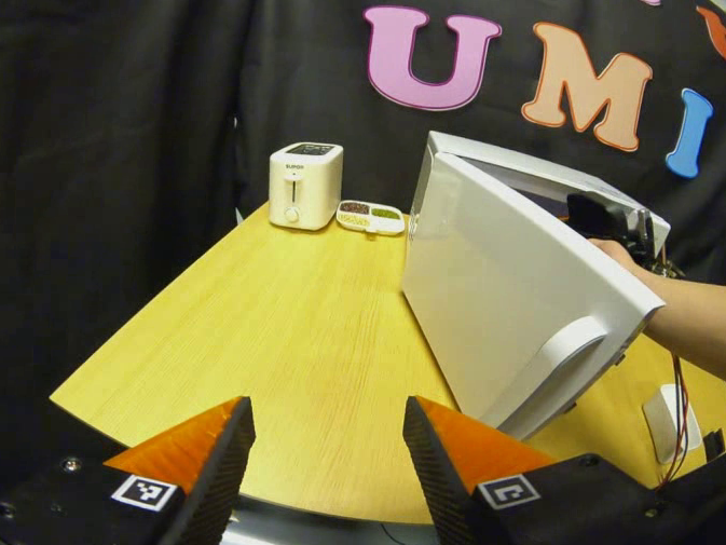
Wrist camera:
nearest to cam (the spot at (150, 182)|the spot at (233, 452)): spot at (233, 452)
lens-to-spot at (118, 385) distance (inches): 10.4
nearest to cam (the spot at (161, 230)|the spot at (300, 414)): spot at (300, 414)
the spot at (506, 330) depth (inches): 10.4
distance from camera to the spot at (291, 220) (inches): 25.1
